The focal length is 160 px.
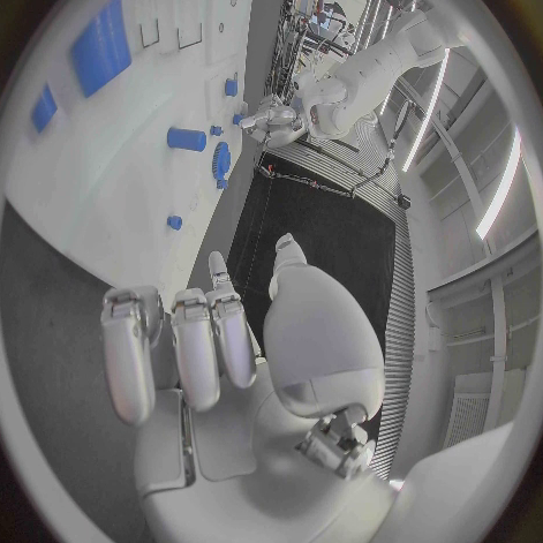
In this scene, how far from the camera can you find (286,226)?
1.016 meters

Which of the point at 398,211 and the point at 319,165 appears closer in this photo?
the point at 319,165

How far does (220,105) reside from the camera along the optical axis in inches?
7.33

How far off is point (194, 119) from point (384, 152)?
325.3cm

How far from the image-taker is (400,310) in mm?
1110

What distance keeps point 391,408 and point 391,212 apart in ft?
4.913

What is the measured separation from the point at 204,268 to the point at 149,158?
27.9cm

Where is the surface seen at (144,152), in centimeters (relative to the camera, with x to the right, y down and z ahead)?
(-10.3, -7.8, 8.7)

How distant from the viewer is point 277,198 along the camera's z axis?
1039mm

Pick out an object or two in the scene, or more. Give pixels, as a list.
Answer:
- board (125, 157)

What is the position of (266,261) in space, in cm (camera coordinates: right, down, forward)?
(-2.9, -5.1, 96.4)

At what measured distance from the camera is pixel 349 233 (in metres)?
1.067

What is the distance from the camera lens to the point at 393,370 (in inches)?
39.47

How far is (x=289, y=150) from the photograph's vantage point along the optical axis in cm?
105.3

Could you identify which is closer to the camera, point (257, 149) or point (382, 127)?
point (257, 149)

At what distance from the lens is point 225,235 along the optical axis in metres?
0.497

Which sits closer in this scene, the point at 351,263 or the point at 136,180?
the point at 136,180

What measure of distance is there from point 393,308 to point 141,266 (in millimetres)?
1557
